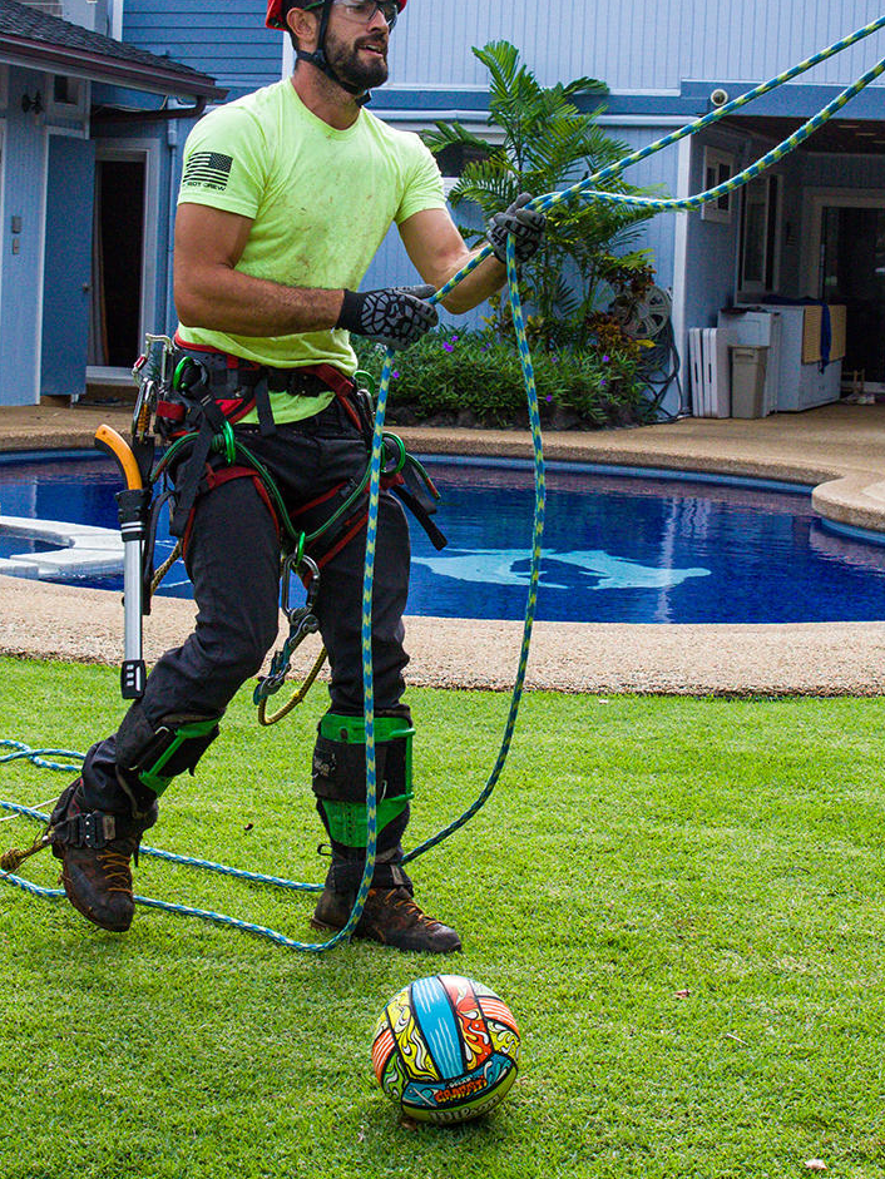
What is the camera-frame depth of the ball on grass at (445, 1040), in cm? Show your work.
Edge pixels: (448, 973), (448, 1125)
True size parallel to the image plane ≈ 23.8 cm
Size in pixels = 1125 − 973 = 152 px
Focal length ≈ 2080 px
Depth = focal length × true size ÷ size in pixels = 2080 × 23.8 ÷ 152 = 325.7 cm
